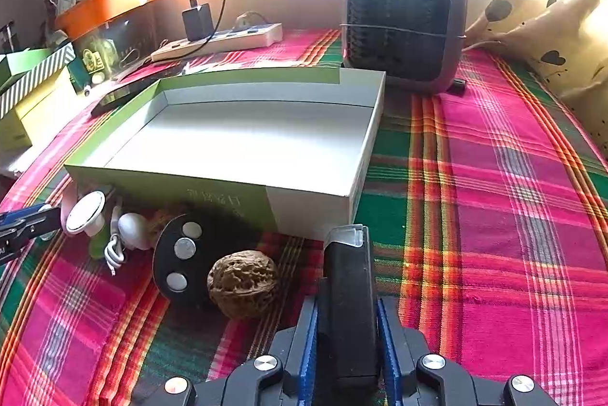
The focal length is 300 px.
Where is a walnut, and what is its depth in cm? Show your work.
Location: (244, 279)
Endpoints: (239, 251), (246, 317)
Apparent span = sqrt((246 - 239)^2 + (317 - 251)^2) = 66 px
Real span: about 2.7 cm
Distance = focal length * real span / apparent span = 300 * 2.7 / 66 = 12.3 cm
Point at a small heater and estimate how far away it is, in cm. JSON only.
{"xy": [404, 11], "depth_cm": 20.0}
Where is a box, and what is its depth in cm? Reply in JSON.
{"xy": [273, 146], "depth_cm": 20.3}
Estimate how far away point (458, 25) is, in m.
0.195
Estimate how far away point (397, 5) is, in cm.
19.8
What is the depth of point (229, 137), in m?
0.215
